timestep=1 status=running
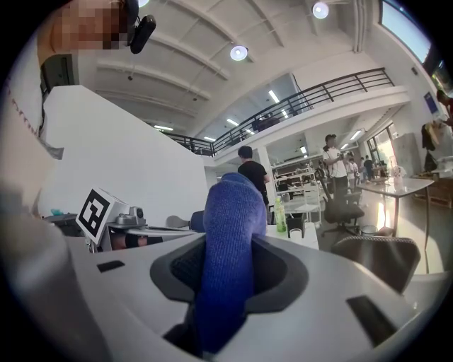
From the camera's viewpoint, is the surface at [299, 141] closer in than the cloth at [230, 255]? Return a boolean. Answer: False
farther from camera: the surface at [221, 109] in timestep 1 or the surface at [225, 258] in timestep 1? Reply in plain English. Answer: Seen from the camera, of the surface at [221, 109] in timestep 1 and the surface at [225, 258] in timestep 1 the further one is the surface at [221, 109] in timestep 1.
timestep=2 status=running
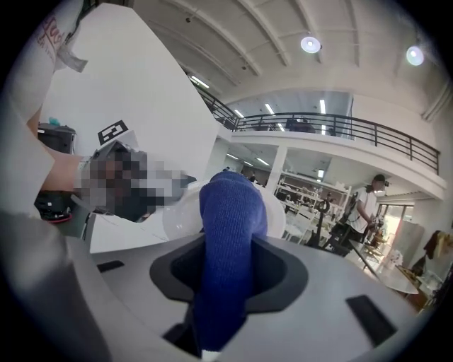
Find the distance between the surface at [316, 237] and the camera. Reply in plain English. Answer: The z-distance from the camera to the surface at [316, 237] is 1.0 meters.
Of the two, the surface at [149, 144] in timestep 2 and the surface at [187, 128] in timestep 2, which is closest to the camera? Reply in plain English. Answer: From the camera's viewpoint, the closer of the surface at [149, 144] in timestep 2 and the surface at [187, 128] in timestep 2 is the surface at [149, 144] in timestep 2.
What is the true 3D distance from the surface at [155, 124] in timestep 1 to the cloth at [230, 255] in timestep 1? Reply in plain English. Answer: Going straight from the surface at [155, 124] in timestep 1 to the cloth at [230, 255] in timestep 1 covers 8.1 meters.
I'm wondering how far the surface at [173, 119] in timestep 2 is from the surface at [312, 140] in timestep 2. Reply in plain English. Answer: Straight-line distance, the surface at [312, 140] in timestep 2 to the surface at [173, 119] in timestep 2: 3.3 meters.
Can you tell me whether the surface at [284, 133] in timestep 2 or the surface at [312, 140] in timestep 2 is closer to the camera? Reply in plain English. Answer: When the surface at [284, 133] in timestep 2 and the surface at [312, 140] in timestep 2 are compared by distance to the camera, the closer is the surface at [312, 140] in timestep 2.
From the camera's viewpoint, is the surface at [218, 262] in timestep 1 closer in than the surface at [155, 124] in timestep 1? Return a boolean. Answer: True
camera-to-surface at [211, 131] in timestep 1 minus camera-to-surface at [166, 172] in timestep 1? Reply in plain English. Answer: Relative to the camera, the surface at [211, 131] in timestep 1 is deeper than the surface at [166, 172] in timestep 1 by 5.1 meters.
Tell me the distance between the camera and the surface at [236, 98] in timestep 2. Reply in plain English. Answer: The camera's distance to the surface at [236, 98] in timestep 2 comes out to 4.9 meters.
